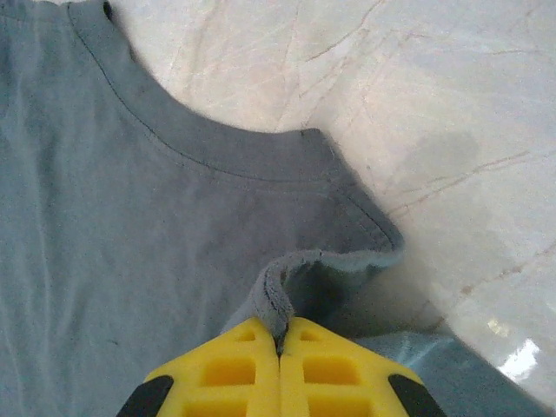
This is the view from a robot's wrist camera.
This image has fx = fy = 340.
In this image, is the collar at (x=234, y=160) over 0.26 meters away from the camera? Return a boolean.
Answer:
false
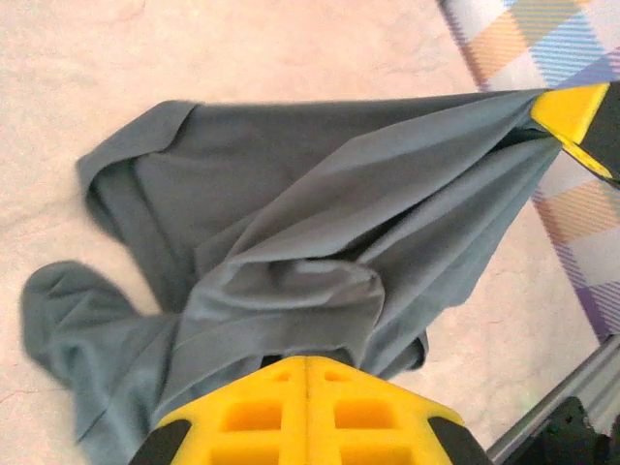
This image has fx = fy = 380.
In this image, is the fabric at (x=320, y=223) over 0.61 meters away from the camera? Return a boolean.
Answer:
false
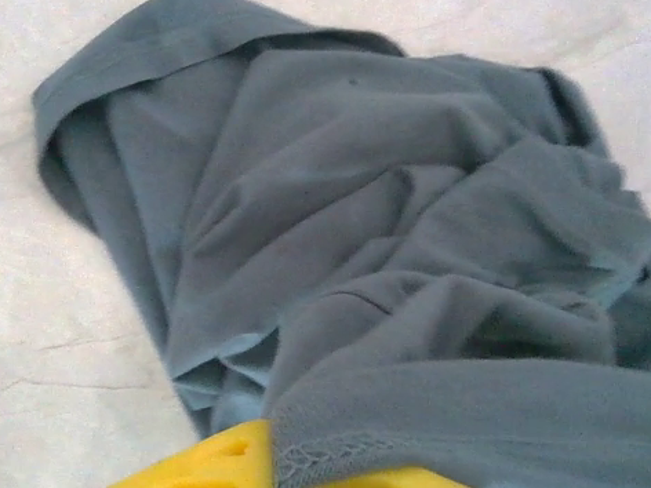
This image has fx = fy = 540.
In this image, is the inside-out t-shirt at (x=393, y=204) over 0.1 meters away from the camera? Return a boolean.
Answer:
true
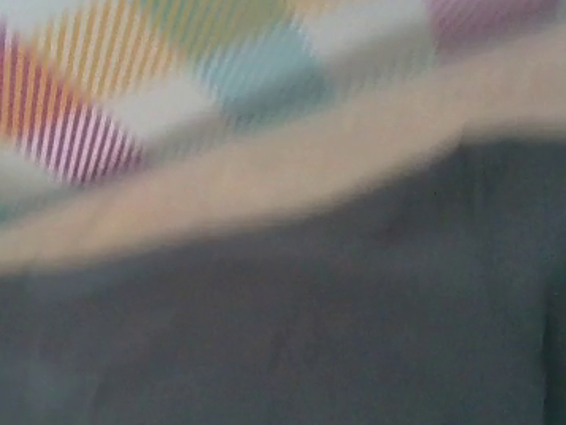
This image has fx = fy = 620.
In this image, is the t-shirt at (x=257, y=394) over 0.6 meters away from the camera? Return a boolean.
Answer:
false
